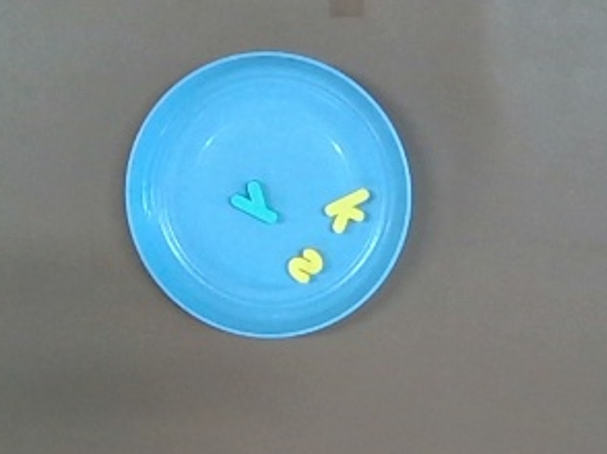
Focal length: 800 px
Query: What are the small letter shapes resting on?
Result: A blue plate
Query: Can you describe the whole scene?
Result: A round blue plate sits on a plain brownish-grey surface, seen from above. Three small letter-shaped pieces lie on it, one teal and two yellow. The rest of the surface is almost empty.
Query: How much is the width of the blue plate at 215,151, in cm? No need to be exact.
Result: 20 centimeters.
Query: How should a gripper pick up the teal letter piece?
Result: Pinch it gently by its sides from above
